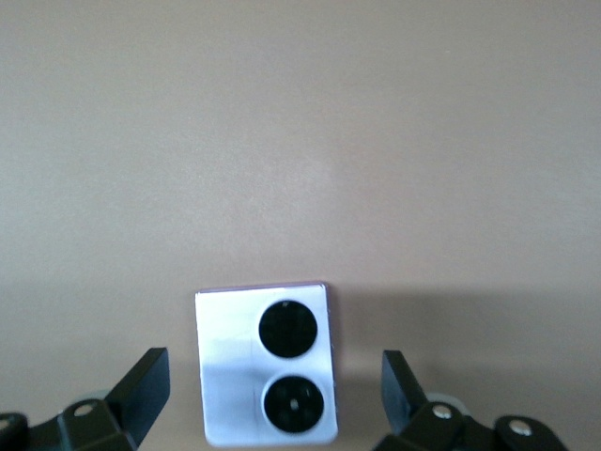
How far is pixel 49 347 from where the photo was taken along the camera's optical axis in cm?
22.5

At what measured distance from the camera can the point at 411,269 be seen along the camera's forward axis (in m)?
0.208

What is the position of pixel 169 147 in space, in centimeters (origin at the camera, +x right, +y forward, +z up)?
(-8.3, 22.6, 5.0)

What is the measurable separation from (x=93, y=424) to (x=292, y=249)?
0.438 feet

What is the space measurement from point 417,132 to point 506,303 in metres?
0.109

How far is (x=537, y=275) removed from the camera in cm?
20.2

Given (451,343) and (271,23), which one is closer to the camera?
(451,343)

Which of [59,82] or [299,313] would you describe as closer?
[299,313]

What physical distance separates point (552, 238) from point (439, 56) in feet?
0.404

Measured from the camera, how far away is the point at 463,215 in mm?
207

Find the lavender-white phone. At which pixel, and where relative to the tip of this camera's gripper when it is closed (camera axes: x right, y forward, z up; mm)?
(267, 370), offset (-9, 35, -19)

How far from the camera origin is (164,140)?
22.7 centimetres

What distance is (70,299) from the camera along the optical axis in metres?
0.225

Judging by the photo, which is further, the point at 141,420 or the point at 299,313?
the point at 299,313

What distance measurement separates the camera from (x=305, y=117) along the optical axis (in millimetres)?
220

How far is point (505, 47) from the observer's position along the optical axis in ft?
0.694

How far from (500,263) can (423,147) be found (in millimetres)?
79

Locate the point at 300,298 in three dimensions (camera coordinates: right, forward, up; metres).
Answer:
(-0.001, 0.199, -0.039)
